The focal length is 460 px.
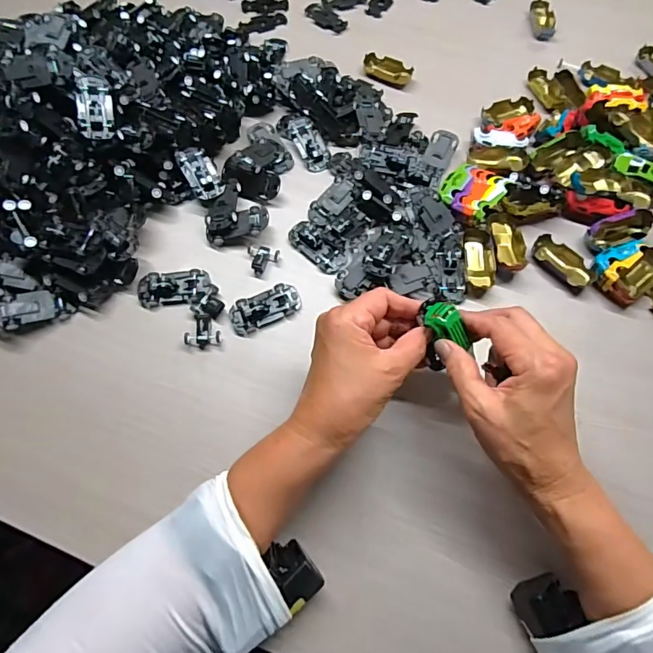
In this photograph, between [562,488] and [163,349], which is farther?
[163,349]

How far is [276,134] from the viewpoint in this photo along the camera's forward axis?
508 millimetres

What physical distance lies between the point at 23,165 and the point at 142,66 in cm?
17.1

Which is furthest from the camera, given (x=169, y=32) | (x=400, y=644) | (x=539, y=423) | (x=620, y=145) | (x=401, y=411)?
(x=169, y=32)

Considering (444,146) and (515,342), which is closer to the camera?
(515,342)

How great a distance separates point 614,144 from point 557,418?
0.360 m

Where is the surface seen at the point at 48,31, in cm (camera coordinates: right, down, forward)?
(-29.1, -31.0, 46.3)

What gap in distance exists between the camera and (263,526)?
32.1cm

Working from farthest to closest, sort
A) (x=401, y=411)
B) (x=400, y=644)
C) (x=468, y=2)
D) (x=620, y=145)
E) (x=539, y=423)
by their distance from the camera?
(x=468, y=2), (x=620, y=145), (x=401, y=411), (x=400, y=644), (x=539, y=423)

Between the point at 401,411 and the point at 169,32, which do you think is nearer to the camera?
the point at 401,411

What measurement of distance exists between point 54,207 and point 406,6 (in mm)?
538

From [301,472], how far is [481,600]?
169 mm

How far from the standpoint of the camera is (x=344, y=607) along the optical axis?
0.362 metres

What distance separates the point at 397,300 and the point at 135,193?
275mm

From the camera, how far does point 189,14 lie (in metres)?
0.559

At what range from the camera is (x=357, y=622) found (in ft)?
1.179

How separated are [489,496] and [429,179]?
0.313 meters

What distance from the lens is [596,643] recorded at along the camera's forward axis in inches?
11.87

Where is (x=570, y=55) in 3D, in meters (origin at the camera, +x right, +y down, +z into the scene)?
(0.326, -0.363, 0.566)

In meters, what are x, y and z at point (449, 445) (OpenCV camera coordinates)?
(0.107, 0.099, 0.413)

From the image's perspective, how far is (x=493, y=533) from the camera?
383mm

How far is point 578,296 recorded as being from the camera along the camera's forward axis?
1.474ft

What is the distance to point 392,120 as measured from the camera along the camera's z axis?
20.02 inches
